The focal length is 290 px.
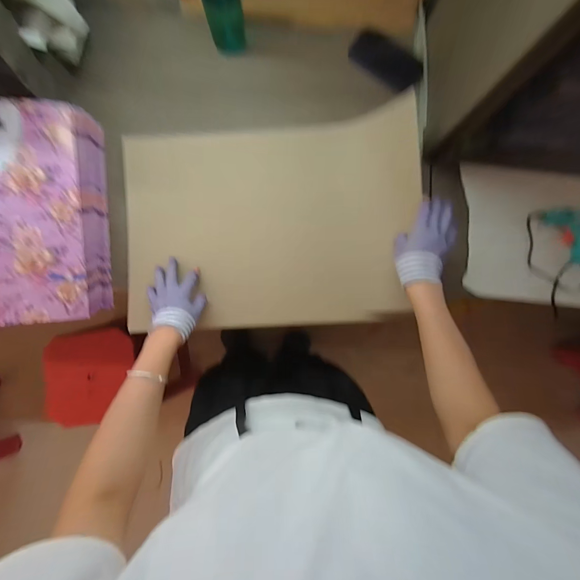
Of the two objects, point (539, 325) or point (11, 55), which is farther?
point (539, 325)

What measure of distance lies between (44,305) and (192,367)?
0.823 meters

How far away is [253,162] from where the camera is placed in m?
0.640

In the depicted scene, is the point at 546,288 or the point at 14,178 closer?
the point at 14,178

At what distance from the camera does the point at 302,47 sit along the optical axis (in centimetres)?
69.5

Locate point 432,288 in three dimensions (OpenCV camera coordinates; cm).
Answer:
(21.4, -0.3, 43.5)

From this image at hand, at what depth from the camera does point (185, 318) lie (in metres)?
0.489

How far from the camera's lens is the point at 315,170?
2.056 ft

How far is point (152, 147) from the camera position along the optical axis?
1.912 ft

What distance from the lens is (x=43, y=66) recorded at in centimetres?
54.9

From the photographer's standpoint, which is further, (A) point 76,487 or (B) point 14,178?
(B) point 14,178

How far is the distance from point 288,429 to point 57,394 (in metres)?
0.863

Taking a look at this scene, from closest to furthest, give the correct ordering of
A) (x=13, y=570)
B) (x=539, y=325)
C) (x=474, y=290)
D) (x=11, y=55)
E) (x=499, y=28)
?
(x=13, y=570)
(x=499, y=28)
(x=11, y=55)
(x=474, y=290)
(x=539, y=325)

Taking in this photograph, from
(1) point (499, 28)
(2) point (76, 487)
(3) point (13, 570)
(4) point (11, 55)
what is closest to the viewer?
(3) point (13, 570)

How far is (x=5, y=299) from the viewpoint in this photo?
1.662ft

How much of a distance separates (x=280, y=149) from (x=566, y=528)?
701mm

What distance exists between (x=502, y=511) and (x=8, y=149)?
83.2 cm

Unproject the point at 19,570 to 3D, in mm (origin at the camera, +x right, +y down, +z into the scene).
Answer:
(-204, 211, 218)

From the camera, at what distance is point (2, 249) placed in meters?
0.506

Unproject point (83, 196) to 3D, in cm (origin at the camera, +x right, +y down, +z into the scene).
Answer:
(-39.5, -17.8, 55.4)

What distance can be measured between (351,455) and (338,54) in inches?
32.25

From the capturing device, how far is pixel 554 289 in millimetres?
625

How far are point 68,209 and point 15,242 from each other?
0.101 meters
